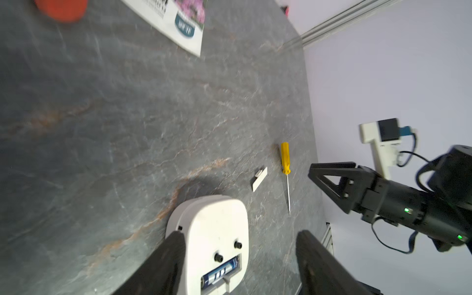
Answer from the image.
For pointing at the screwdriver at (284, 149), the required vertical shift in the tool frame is down.
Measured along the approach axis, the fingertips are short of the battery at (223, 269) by 3.5 cm.
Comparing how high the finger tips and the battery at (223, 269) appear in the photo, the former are higher.
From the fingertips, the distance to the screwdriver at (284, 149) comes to 29.8 cm.
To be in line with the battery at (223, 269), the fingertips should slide 1.5 cm to the left.
